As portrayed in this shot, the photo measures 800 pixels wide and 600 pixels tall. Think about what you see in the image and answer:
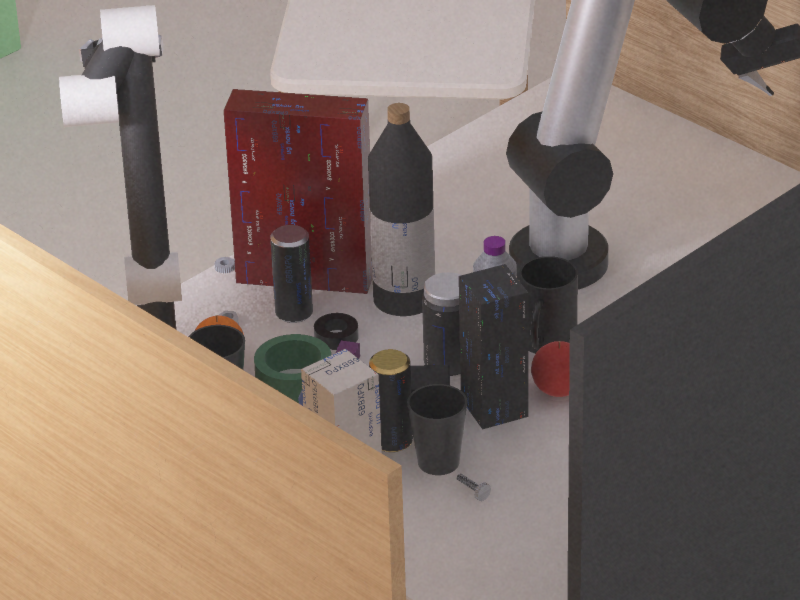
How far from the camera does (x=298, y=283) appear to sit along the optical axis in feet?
12.756

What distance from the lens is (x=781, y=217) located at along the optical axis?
3.155 m

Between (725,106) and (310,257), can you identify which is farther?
(725,106)

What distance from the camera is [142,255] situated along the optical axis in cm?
371.1

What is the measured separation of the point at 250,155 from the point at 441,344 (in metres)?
0.380

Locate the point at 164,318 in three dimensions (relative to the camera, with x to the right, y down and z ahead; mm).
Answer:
(-313, 25, 3755)

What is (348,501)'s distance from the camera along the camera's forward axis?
2879mm

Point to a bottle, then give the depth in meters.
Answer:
[401, 215], 3.839 meters

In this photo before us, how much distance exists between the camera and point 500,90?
4794 millimetres

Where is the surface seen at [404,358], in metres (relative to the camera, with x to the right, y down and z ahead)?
(0.006, 0.075, 3.628)

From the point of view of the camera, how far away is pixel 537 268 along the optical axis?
3.857 meters

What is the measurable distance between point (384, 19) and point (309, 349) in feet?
4.273

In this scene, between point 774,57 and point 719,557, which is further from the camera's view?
point 774,57

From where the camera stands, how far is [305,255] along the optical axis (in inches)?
152.43

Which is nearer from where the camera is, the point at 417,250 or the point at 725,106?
the point at 417,250

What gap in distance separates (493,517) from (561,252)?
0.533 meters

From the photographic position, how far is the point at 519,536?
3540mm

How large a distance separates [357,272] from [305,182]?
0.159 m
